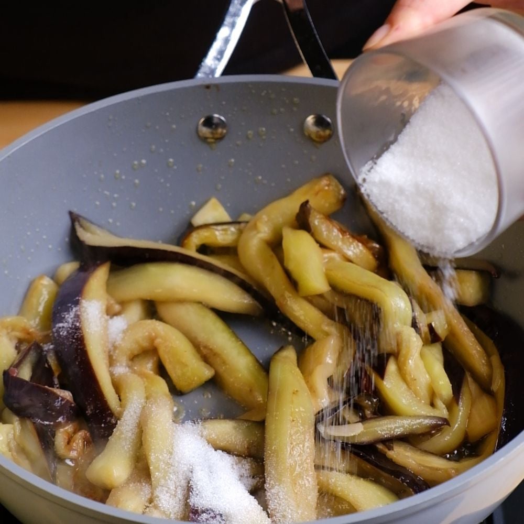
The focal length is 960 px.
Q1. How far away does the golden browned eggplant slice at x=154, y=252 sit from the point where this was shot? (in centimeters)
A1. 42.6 centimeters

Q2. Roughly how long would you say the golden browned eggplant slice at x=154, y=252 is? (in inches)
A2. 3.7 inches

